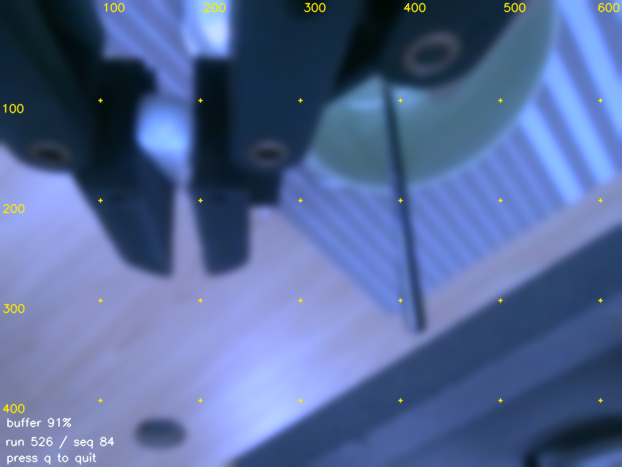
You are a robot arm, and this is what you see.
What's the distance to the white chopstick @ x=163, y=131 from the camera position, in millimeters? 77 mm.
